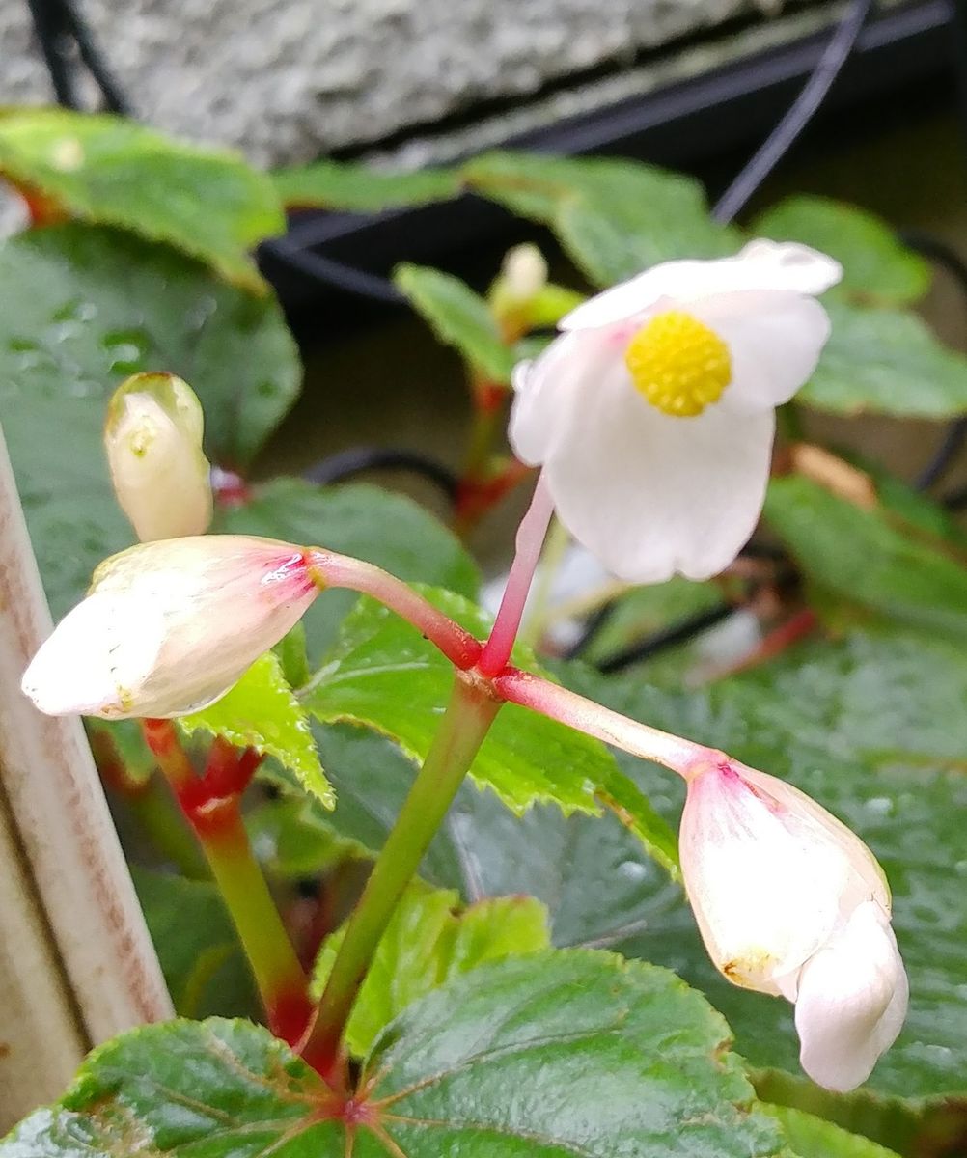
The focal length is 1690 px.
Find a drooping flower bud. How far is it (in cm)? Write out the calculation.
Pixel: (794, 915)
Edges: (708, 762), (875, 1061)
Apparent span = sqrt((875 - 708)^2 + (1061 - 762)^2) = 342 px
Physical span ≈ 3.1 cm
Distance = focal length * physical span / apparent span = 1690 * 3.1 / 342 = 15.3 cm
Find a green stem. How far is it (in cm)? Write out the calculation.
Pixel: (400, 864)
Edges: (313, 1065), (476, 687)
Apparent span = sqrt((476 - 313)^2 + (1065 - 687)^2) = 412 px
Physical span ≈ 4.4 cm
Distance = focal length * physical span / apparent span = 1690 * 4.4 / 412 = 18.0 cm
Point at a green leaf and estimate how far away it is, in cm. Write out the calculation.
Pixel: (513, 742)
Edges: (336, 645), (673, 836)
Apparent span = sqrt((673 - 336)^2 + (836 - 645)^2) = 387 px
Physical span ≈ 4.5 cm
Distance = focal length * physical span / apparent span = 1690 * 4.5 / 387 = 19.7 cm
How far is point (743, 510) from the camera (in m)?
0.185
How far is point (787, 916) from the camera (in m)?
0.152
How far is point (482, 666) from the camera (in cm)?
17.2
